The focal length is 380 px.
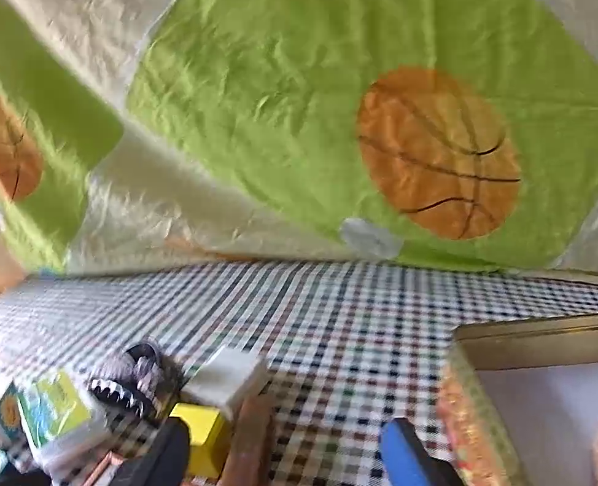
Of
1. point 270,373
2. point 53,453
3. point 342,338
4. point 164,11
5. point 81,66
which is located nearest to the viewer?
point 53,453

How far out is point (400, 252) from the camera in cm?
39.1

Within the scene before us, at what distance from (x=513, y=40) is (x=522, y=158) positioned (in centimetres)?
11.6

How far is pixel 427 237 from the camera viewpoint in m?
0.359

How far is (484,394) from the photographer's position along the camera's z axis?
0.483ft

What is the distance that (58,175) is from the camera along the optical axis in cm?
40.2

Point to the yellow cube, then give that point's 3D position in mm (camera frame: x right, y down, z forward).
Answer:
[204, 437], at (-46, 92, 160)

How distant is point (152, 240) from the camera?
1.388 ft

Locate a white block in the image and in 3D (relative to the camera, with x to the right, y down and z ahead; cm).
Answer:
[228, 379], at (-4.3, 8.2, 21.6)

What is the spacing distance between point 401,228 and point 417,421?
0.201 m

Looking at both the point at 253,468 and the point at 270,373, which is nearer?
the point at 253,468

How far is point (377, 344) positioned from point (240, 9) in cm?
32.0

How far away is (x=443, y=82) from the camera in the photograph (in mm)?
302

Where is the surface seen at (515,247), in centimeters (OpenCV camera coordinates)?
(21.9, -0.6, 34.1)

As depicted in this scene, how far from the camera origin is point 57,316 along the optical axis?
355 millimetres

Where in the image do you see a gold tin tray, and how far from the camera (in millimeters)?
[574,333], 209 millimeters

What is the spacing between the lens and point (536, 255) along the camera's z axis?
1.117 feet

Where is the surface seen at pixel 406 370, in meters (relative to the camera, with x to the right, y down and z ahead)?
(0.076, 0.086, 0.246)

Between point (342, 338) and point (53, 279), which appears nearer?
point (342, 338)

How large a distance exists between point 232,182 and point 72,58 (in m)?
0.249
